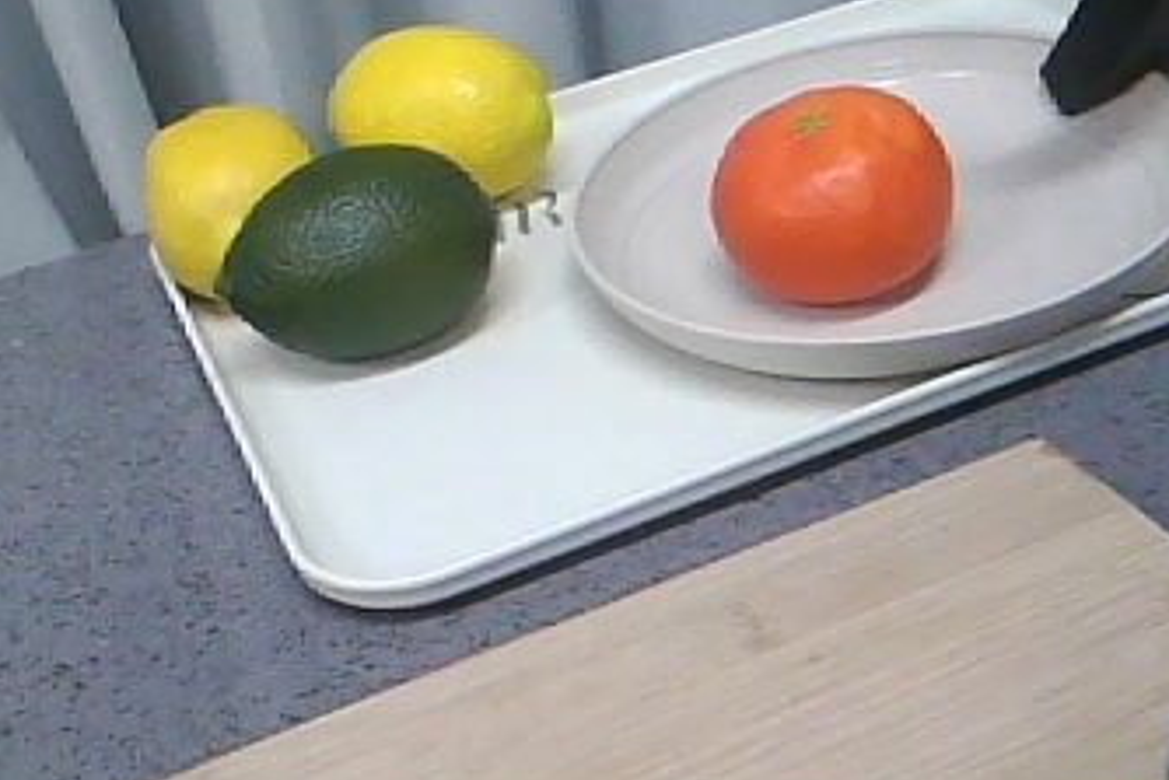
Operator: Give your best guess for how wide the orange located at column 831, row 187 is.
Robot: 7.0 centimeters.
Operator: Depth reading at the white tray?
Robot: 49.4 centimeters.
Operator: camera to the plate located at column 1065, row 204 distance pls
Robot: 56.1 centimeters.
